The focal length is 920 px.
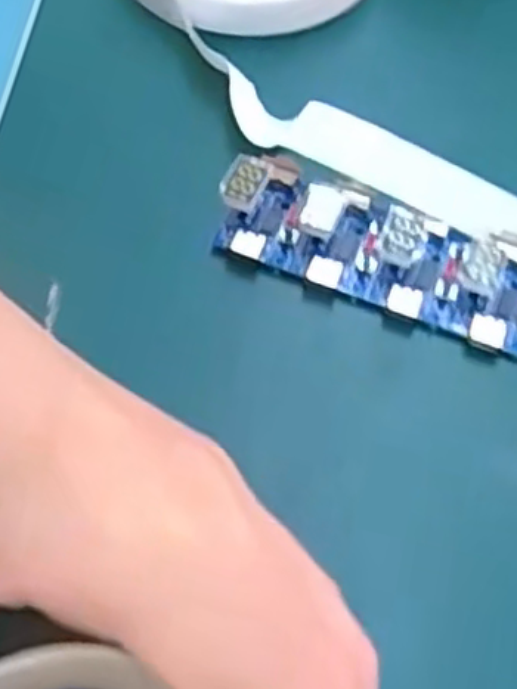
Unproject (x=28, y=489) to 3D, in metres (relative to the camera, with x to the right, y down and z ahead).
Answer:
(-0.036, 0.021, 0.151)

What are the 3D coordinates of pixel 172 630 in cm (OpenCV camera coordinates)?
(-1.2, 3.8, 13.7)

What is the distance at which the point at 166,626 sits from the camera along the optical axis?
138 mm

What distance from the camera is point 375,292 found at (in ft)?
0.786

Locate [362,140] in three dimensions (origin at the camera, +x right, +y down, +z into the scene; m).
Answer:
(0.028, -0.055, 0.243)

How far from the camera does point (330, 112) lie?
9.52 inches

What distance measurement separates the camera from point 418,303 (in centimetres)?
23.8

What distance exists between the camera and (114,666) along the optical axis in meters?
0.144

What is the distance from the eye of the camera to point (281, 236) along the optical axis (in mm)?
244

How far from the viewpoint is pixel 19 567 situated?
145 mm

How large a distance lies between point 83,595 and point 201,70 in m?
0.181

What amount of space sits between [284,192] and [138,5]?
3.68 inches

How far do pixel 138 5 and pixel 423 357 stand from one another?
151mm

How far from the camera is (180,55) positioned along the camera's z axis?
28.2 centimetres

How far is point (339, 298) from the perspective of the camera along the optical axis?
9.54 inches
